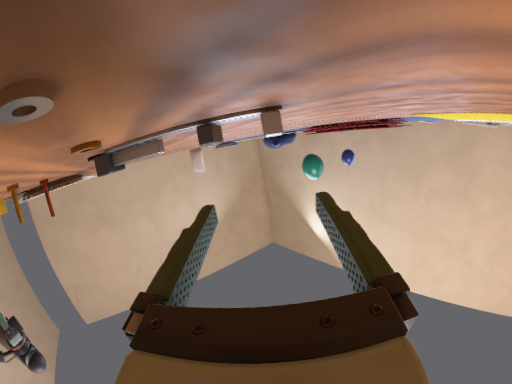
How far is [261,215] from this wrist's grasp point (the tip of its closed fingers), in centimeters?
361.0

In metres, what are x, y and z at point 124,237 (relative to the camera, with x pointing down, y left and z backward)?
(0.606, 1.752, -2.368)

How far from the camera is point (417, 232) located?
176.1 cm

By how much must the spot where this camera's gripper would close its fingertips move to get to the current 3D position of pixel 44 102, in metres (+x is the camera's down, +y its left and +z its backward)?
(-0.032, 0.054, 0.142)

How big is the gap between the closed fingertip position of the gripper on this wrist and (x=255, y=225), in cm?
357.3

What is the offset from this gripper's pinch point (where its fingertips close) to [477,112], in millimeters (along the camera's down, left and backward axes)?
(-154, -385, -33)

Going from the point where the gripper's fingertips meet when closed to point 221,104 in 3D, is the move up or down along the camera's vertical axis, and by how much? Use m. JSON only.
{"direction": "up", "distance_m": 0.062}

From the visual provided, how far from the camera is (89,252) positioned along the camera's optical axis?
2061 millimetres

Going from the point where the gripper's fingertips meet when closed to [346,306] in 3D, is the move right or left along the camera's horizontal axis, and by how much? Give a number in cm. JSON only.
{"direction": "right", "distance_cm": 1.9}

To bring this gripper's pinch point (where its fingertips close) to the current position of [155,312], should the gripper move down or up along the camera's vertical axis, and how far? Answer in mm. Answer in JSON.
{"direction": "down", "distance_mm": 28}

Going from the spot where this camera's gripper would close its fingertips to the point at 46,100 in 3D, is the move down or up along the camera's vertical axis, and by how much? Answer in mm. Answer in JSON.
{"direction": "up", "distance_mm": 32}

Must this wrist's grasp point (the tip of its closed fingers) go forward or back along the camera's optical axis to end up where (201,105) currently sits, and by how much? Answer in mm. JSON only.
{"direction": "back", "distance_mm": 65}

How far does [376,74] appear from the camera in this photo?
72 mm

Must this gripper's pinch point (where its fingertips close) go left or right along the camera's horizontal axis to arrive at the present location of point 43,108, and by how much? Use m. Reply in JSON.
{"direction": "left", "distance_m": 0.057}

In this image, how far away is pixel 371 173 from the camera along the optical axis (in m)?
2.083

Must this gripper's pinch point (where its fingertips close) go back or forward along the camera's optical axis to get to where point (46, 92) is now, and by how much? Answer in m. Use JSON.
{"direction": "back", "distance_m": 0.143}

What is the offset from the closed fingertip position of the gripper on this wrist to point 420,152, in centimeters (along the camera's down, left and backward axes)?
(-39.5, -158.5, -139.9)

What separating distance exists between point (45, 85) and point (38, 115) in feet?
0.039
